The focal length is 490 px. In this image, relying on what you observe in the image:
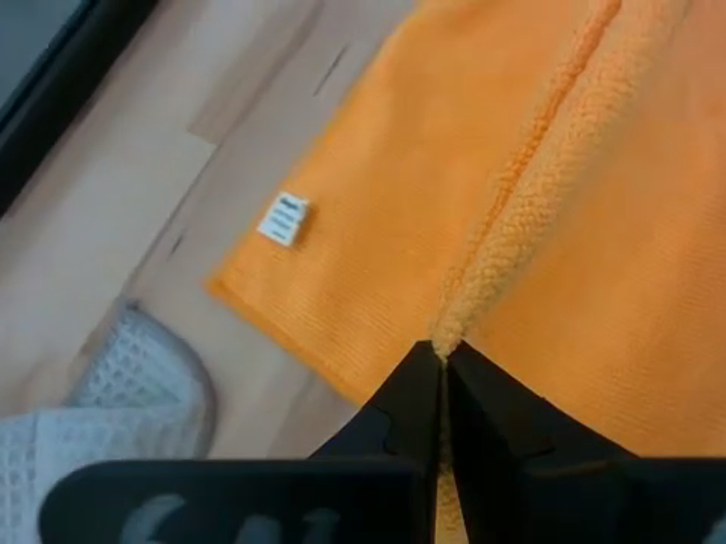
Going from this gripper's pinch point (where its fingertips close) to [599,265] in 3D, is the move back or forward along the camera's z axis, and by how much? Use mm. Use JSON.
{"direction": "forward", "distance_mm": 53}

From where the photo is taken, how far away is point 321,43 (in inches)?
9.14

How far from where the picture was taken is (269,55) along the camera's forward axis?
0.788 ft

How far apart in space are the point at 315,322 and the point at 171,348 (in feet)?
0.20

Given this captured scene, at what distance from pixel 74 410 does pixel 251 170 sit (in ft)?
0.39

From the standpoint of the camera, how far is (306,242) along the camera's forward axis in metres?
0.20

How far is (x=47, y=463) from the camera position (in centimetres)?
18.2

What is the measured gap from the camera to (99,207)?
0.25 metres

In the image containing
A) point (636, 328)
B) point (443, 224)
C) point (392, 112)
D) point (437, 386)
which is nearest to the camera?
point (437, 386)

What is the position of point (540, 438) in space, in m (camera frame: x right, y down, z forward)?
(0.023, 0.021, 0.061)

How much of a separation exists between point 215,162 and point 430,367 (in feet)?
0.58

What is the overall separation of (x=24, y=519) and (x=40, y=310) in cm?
9.5

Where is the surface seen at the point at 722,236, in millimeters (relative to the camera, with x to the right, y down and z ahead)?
(116, -12, 151)

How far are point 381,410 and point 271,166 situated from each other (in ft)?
0.56

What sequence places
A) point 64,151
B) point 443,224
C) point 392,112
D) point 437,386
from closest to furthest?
point 437,386, point 443,224, point 392,112, point 64,151

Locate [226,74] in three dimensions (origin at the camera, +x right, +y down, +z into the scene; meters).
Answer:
(-0.067, -0.097, 0.245)

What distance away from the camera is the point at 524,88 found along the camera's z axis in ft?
0.62

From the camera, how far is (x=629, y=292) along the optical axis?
0.15 metres

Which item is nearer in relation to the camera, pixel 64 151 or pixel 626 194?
pixel 626 194

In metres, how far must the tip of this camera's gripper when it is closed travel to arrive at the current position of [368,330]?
0.08

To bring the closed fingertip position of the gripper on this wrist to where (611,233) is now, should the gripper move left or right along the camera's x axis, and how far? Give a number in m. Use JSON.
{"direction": "right", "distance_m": 0.068}

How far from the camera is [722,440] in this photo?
13.6cm

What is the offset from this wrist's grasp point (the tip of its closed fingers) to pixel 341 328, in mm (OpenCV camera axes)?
(-25, 1, 79)

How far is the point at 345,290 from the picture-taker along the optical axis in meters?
0.19

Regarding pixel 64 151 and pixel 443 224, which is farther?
pixel 64 151

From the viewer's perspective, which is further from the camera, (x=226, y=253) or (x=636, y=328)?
(x=226, y=253)

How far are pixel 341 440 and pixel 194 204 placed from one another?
188 mm
